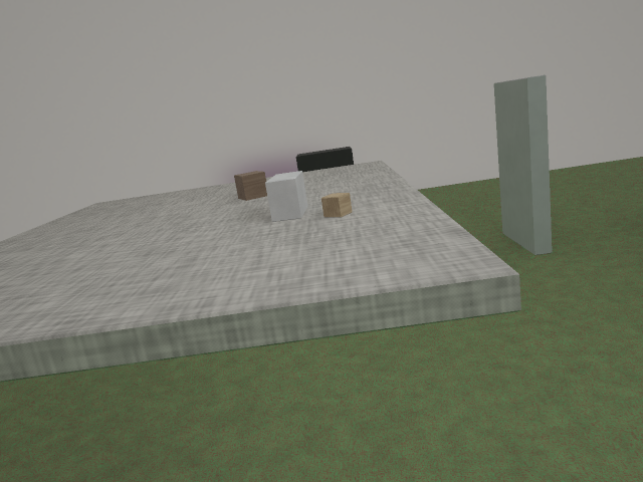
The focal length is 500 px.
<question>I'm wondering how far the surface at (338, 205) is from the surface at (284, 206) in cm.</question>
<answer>7.1</answer>
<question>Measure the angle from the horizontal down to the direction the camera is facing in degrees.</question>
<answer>14</answer>
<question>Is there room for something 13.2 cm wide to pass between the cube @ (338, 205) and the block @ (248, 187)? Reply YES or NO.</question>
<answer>YES</answer>
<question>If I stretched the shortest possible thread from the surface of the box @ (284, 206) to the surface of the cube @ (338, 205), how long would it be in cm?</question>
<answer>3.2</answer>
